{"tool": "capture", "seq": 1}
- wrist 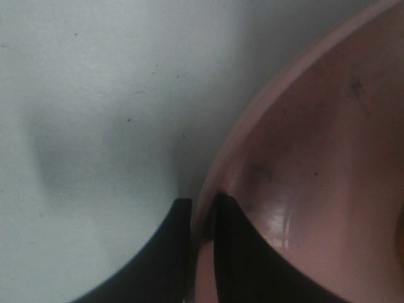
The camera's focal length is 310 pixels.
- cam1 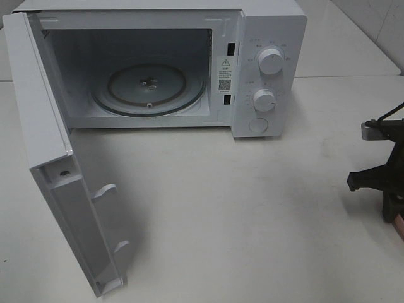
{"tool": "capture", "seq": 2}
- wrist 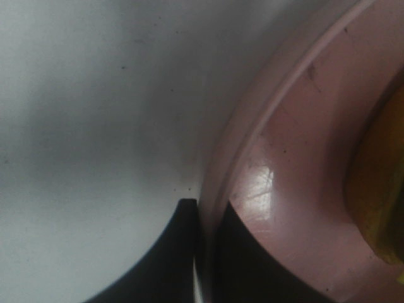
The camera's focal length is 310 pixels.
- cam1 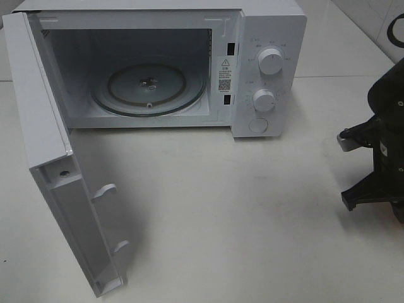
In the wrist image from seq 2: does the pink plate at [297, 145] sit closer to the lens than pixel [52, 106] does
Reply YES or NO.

NO

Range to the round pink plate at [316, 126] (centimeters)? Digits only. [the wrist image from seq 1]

11.6

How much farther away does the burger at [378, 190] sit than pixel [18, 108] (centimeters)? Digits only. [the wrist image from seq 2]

2.9

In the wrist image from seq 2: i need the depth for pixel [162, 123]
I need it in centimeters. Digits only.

13.4

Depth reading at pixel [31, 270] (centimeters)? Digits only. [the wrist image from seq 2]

13.6

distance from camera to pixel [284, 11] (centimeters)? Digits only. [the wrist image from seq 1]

10.8

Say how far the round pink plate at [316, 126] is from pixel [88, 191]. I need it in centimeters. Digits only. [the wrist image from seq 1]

9.0

